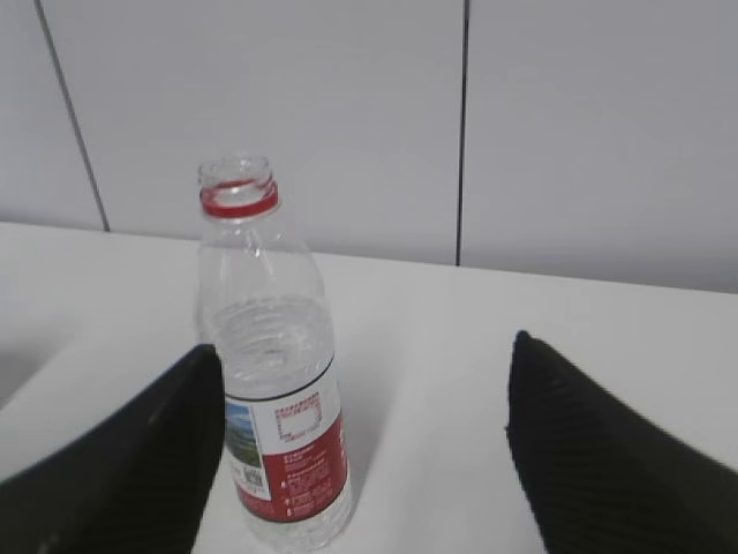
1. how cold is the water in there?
can't tell from a photo
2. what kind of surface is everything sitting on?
it's a plain white surface, like a tabletop, with a pale grey panelled wall behind it.
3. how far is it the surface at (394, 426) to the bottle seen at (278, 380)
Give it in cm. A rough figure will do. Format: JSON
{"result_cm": 16}
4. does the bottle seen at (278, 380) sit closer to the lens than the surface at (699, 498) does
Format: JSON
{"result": false}
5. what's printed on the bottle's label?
it has a red and white design with a landscape picture, a square code and some small text.
